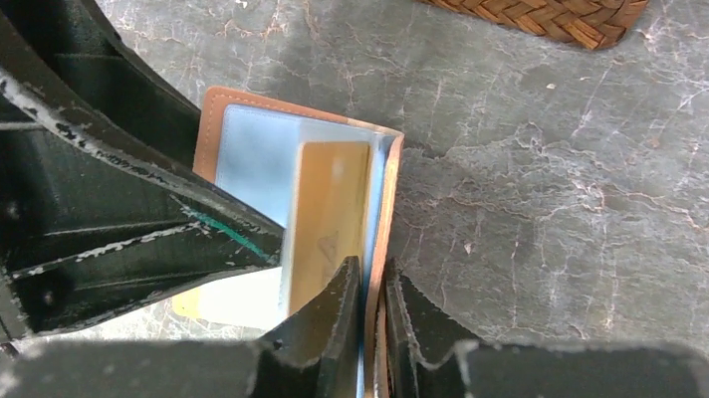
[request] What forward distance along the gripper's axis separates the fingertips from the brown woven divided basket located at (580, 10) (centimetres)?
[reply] Approximately 6.9 centimetres.
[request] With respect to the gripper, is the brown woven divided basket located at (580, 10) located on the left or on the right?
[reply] Right.
